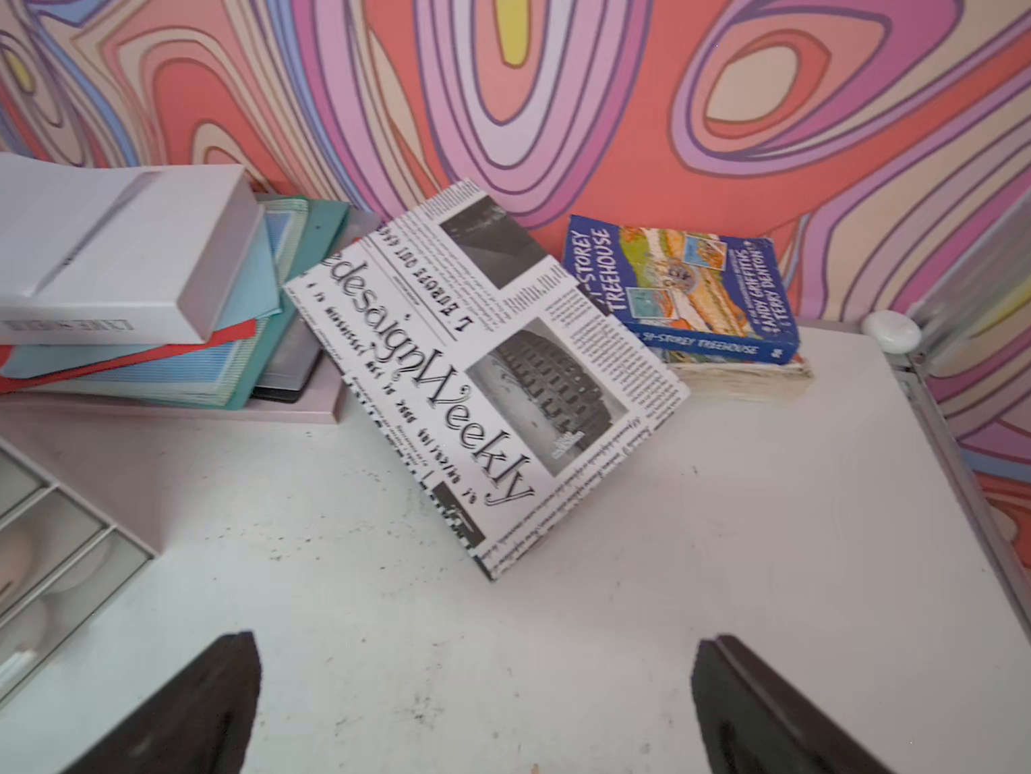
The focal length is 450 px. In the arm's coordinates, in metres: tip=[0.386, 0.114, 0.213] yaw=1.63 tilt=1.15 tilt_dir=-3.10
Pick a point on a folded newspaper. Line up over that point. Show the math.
Folded newspaper: pixel (491, 392)
Going straight down, the gripper lands at: (465, 749)
Error right in the image ≈ 0.008 m
Error up in the image ≈ 0.190 m
Image right, in the arm's axes = (cos(yaw), sin(yaw)) = (cos(1.63), sin(1.63)) = (-0.059, 0.998)
Image up, in the arm's axes = (-sin(yaw), cos(yaw)) = (-0.998, -0.059)
Move = error right × image right + error up × image up = 0.008 × (-0.059, 0.998) + 0.190 × (-0.998, -0.059) = (-0.190, -0.003) m
Target = tip + move = (0.386, 0.114) + (-0.190, -0.003) = (0.196, 0.111) m
Length of the move = √((-0.190)² + (-0.003)²) = 0.190 m
Lined up to begin with (within 0.02 m)? 0.190 ≥ 0.02, so no
